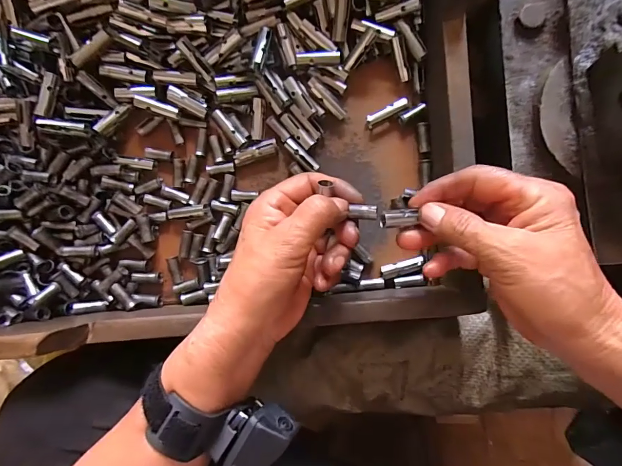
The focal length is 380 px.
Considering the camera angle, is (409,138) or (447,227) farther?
(409,138)

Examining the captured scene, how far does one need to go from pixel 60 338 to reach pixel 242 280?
0.521 feet

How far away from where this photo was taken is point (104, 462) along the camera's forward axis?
0.238 meters

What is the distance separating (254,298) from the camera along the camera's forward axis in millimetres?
219

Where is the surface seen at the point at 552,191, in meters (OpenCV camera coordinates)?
(0.134, -0.023, 0.208)

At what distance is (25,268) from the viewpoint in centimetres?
32.2

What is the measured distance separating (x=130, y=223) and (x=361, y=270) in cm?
20.7

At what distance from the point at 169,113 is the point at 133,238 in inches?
4.49

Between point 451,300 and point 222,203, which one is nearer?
point 451,300

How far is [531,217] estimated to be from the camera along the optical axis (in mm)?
208

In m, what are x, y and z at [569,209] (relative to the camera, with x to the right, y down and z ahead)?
(0.140, -0.013, 0.203)

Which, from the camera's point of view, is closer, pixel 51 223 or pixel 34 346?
pixel 34 346

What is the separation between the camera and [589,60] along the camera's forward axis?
0.267m

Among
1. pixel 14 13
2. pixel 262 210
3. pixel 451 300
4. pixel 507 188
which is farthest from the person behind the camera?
pixel 14 13

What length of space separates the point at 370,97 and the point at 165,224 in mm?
218

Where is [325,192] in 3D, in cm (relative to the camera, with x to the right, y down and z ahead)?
(1.0, -2.7, 25.1)

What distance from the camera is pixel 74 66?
318 mm

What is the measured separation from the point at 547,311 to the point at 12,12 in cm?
44.8

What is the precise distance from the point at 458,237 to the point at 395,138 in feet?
0.477

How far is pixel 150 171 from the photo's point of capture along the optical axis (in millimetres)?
340

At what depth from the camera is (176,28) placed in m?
0.313

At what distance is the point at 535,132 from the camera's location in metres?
0.287

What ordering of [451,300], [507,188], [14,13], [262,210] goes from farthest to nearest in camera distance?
1. [14,13]
2. [451,300]
3. [262,210]
4. [507,188]
